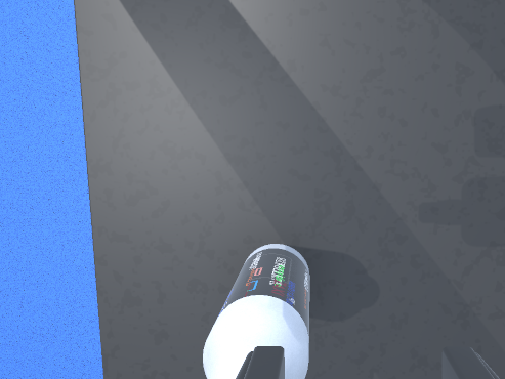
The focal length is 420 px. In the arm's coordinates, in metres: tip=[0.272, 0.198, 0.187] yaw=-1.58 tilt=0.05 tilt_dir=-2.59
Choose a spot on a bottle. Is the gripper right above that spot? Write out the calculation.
Bottle: pixel (261, 320)
Where the gripper would land: (326, 200)
Offset right in the picture ~ -0.042 m
Offset up in the picture ~ -0.042 m
Picture right, in the arm's axes = (cos(yaw), sin(yaw)) = (cos(-1.58), sin(-1.58)) = (-0.009, -1.000)
Picture up, in the arm's axes = (-sin(yaw), cos(yaw)) = (1.000, -0.009)
Move = offset right * picture right + offset up * picture up = -0.042 * (-0.009, -1.000) + (-0.042) * (1.000, -0.009) = (-0.042, 0.042) m
Goal = tip + move = (0.272, 0.198) + (-0.042, 0.042) = (0.230, 0.240) m
Distance to move = sqrt((-0.042)**2 + 0.042**2) = 0.059 m
Lined up (within 0.02 m)? 0.059 >= 0.02, so no
